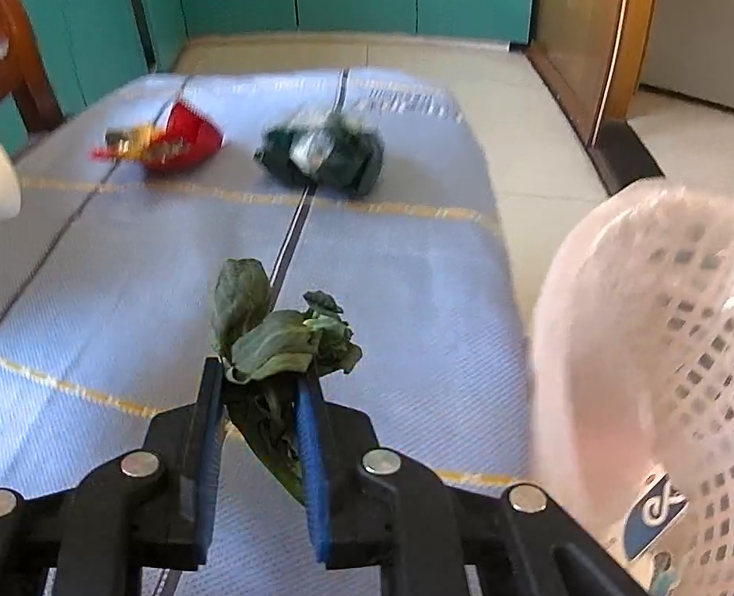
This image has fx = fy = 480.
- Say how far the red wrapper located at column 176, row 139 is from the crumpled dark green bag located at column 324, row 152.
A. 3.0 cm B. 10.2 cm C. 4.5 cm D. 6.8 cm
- B
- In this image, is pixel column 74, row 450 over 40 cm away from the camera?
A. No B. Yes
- A
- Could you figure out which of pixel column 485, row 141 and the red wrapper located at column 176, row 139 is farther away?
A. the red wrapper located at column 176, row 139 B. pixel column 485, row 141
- B
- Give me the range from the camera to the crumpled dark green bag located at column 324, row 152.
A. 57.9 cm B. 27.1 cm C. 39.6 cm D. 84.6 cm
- B
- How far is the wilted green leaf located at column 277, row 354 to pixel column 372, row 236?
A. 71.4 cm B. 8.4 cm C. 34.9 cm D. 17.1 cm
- D
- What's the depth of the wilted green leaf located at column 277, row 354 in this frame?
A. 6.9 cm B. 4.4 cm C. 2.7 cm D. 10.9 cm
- D
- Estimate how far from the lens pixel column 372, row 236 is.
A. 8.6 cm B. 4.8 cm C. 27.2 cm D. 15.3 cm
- C
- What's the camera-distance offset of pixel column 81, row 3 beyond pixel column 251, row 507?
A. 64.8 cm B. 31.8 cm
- A
